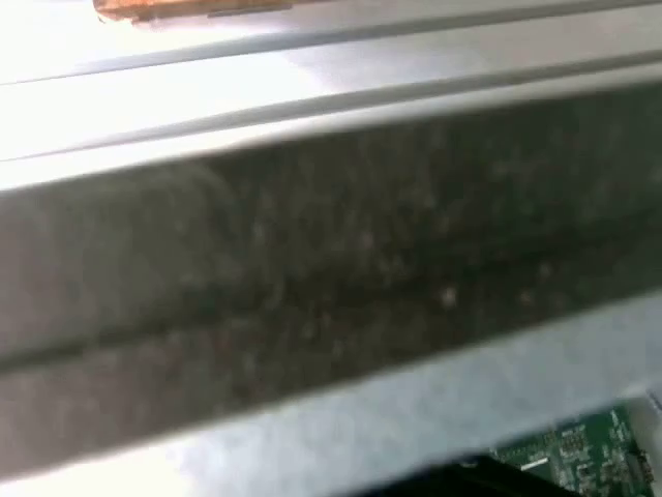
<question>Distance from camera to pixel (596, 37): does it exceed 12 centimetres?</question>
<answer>yep</answer>
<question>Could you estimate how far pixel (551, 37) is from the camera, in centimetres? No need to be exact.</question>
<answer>23 centimetres from the camera.</answer>
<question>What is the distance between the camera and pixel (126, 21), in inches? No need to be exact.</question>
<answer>Somewhere near 8 inches.</answer>
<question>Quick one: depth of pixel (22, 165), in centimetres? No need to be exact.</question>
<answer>Close to 19 centimetres.</answer>
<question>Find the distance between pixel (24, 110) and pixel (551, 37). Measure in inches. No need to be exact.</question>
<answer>~11 inches</answer>
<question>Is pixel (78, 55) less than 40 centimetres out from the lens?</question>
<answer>yep</answer>
